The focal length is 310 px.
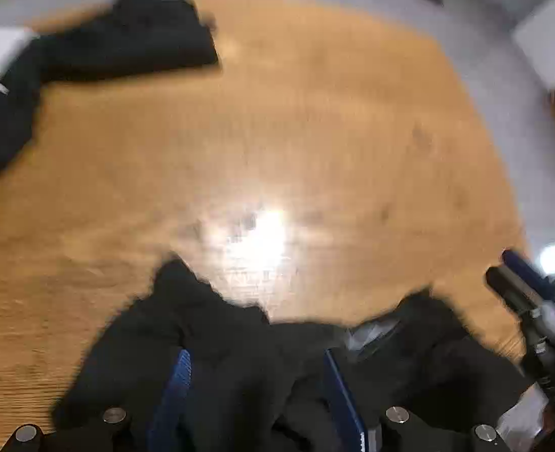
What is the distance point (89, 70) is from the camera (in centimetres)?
26.4

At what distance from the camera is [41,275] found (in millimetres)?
208

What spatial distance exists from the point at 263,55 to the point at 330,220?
22.9 cm

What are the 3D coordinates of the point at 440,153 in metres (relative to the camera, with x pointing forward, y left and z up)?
(0.422, -0.251, 0.118)

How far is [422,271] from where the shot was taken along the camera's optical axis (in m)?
0.349

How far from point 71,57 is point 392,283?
17.61 inches

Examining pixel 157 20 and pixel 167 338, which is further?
pixel 157 20

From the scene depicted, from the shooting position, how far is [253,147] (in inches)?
12.19

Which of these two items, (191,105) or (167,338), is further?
(191,105)

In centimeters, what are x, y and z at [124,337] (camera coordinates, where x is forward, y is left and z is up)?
(21.1, 12.1, -8.5)

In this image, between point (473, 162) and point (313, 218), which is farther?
point (473, 162)

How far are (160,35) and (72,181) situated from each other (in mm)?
195

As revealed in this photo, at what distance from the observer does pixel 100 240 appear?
23.4cm

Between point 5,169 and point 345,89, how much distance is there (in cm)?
41.5

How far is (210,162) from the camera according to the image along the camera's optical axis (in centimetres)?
28.9

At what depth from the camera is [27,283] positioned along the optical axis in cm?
20.2

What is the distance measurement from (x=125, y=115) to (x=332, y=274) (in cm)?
26.8

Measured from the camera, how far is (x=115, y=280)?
0.747ft

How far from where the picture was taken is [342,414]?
0.081 metres

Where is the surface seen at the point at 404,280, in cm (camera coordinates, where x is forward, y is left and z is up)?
(33.5, -15.0, -6.0)

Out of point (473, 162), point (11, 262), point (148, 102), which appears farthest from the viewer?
point (473, 162)

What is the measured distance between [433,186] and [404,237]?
4.18 inches

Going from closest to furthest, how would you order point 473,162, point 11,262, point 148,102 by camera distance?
point 11,262 → point 148,102 → point 473,162
